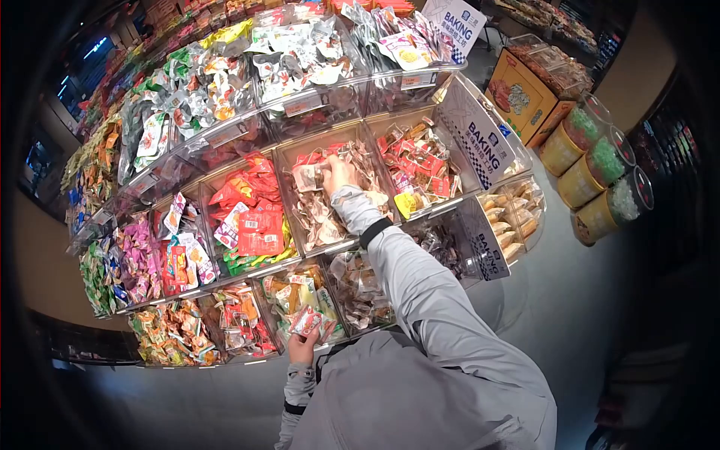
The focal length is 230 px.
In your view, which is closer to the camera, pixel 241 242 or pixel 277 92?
pixel 277 92

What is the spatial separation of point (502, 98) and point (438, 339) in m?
2.72

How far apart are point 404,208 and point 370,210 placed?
6.36 inches

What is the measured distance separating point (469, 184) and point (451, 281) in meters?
0.44

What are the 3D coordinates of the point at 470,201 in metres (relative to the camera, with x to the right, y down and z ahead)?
(0.322, -0.043, 0.651)

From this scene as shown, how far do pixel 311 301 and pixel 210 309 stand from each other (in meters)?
0.41

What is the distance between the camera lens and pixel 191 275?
1.638 feet

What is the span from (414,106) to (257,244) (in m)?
0.58

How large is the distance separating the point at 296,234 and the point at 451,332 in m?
0.42

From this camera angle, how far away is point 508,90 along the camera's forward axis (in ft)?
6.13

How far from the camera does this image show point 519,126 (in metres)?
1.89

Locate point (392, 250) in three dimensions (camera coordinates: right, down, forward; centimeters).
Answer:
(4.3, 5.5, 35.7)

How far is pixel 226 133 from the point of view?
1.330ft

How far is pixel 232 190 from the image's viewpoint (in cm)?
55.6

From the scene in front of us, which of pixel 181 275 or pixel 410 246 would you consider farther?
pixel 181 275

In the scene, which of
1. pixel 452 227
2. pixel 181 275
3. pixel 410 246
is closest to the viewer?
pixel 410 246

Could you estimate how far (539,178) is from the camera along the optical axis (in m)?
1.96

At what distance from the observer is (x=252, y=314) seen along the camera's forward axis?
66.8cm

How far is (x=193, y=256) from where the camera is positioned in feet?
1.67

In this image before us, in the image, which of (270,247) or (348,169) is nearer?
(348,169)

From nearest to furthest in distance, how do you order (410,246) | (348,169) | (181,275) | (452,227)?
(410,246)
(348,169)
(181,275)
(452,227)

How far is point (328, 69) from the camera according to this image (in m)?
0.38

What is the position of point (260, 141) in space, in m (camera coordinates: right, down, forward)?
(-0.286, -0.203, 0.562)
